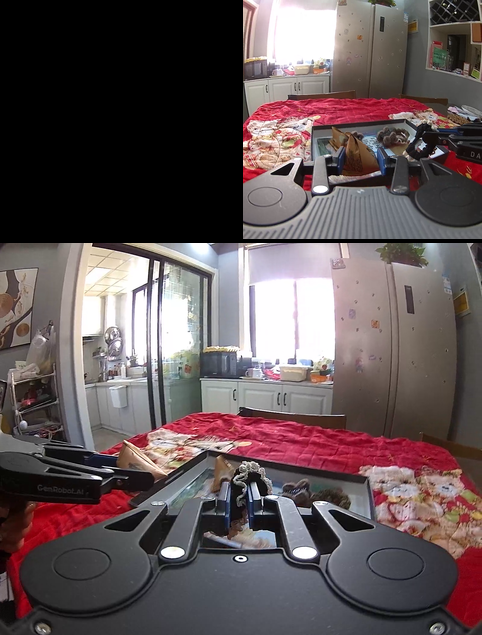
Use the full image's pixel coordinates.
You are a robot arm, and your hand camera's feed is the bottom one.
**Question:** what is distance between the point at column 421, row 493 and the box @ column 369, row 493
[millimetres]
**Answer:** 154

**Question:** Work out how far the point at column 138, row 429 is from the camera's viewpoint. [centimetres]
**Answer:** 279.0

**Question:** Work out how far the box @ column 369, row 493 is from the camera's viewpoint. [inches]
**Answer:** 11.9

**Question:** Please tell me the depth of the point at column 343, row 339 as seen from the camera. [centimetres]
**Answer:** 126.7

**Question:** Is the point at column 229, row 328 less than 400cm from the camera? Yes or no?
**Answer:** yes

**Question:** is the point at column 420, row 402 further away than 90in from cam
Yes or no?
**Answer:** no

